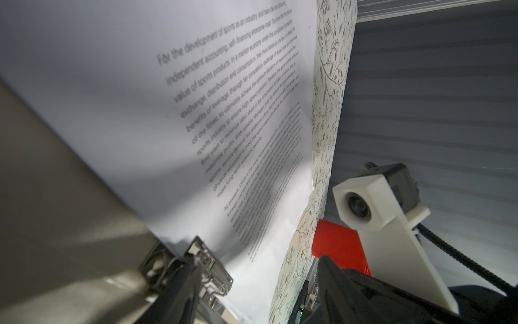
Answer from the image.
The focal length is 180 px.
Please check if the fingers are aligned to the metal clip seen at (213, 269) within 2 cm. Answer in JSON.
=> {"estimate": false}
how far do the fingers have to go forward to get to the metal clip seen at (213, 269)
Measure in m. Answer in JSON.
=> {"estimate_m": 0.015}
